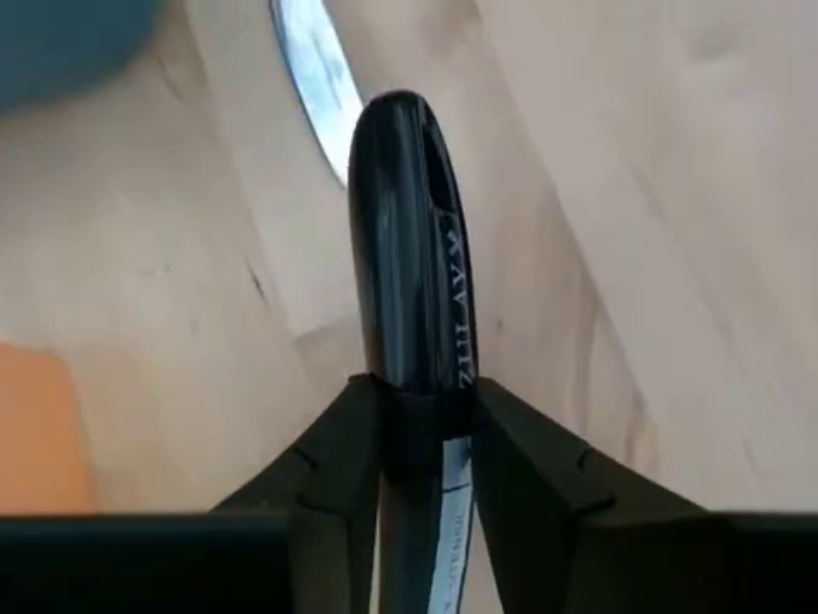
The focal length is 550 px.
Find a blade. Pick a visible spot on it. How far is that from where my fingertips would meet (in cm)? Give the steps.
Where the fingertips would meet: pixel (425, 408), depth: about 11.0 cm
Blade: pixel (311, 48), depth: about 18.0 cm
Forward = object depth - fingertip depth = 18.0 - 11.0 = 7.0 cm
Right of the fingertips: about -3.1 cm
Down from the fingertips: about -10.5 cm
Total distance = sqrt(forward^2 + right^2 + down^2) = sqrt(7.0^2 + (-3.1)^2 + (-10.5)^2) = 13.0 cm
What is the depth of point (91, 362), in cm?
17.7
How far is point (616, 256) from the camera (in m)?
0.164
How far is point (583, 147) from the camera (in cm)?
16.8
